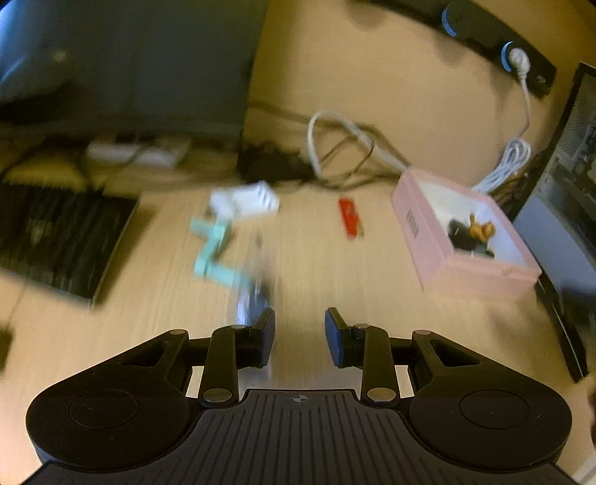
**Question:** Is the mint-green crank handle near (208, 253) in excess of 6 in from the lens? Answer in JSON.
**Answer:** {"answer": true}

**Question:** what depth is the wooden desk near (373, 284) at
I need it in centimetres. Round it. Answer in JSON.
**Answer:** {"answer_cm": 31}

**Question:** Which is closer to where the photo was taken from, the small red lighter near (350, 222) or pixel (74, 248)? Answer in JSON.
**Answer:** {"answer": "pixel (74, 248)"}

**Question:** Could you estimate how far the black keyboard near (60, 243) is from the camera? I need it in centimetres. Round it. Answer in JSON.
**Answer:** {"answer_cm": 21}

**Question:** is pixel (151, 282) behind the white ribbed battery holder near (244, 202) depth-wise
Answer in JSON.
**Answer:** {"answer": false}

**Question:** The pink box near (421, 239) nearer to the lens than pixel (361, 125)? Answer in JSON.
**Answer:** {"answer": true}

